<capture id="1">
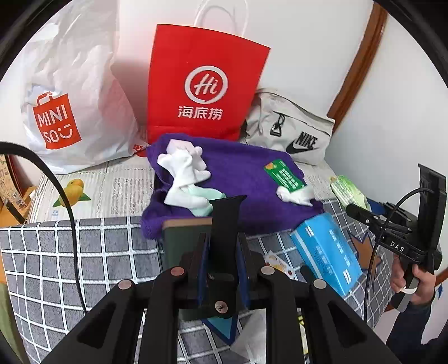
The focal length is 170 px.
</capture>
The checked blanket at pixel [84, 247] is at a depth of 7 inches.
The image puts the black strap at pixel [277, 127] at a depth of 16 inches.
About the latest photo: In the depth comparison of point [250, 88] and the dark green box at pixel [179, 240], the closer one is the dark green box at pixel [179, 240].
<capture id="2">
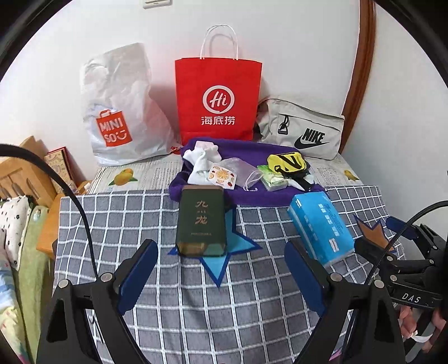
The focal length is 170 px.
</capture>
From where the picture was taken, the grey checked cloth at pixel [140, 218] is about 13 inches away.
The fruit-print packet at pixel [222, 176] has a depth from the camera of 15 inches.
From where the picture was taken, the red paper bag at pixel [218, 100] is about 16 inches away.
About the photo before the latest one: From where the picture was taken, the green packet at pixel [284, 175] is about 16 inches away.
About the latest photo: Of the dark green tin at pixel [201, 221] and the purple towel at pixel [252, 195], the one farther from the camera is the purple towel.
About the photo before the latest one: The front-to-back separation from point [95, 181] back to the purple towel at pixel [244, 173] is 5 inches.
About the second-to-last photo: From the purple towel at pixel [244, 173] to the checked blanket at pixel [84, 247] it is 13 inches.
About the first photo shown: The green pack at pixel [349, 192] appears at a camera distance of 8 inches.
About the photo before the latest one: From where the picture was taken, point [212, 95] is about 12 inches away.
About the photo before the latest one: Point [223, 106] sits 13 inches from the camera.
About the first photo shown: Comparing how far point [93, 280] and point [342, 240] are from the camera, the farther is point [342, 240].
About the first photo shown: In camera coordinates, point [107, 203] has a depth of 10 inches.
